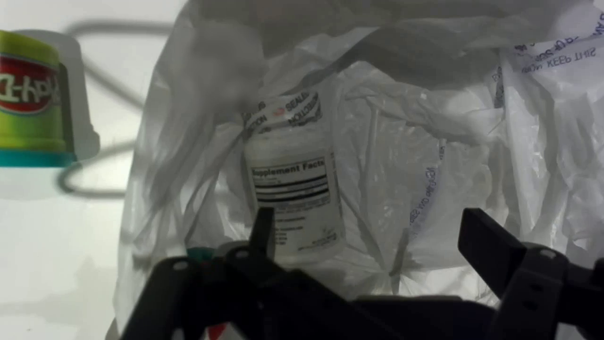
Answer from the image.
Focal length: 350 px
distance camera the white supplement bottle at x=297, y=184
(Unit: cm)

Close to 16.1 centimetres.

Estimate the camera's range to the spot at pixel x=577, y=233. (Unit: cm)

Around 19.8 centimetres.

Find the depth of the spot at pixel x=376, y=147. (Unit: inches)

About 8.3 inches.

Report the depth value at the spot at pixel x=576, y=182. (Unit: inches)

That's 7.7 inches.

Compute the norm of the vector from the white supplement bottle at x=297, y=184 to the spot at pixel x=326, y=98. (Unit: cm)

Somewhere around 6.1 centimetres.

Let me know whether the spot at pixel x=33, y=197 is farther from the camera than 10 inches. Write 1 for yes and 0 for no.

0

